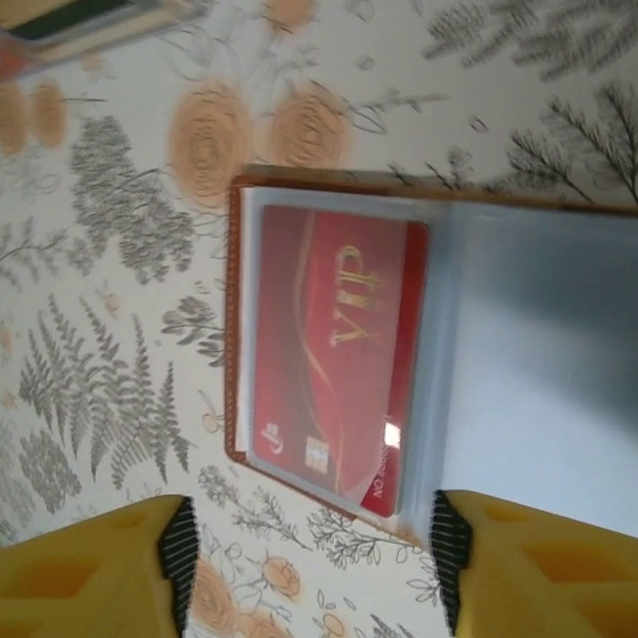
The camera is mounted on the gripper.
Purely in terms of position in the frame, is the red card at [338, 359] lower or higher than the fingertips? higher
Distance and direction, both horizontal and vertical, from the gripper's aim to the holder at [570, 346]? right: 2 in, up: 1 in
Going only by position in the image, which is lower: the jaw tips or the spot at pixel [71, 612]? the spot at pixel [71, 612]
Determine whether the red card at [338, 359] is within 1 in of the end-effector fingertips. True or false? false
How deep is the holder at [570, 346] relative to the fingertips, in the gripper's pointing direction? 1 in
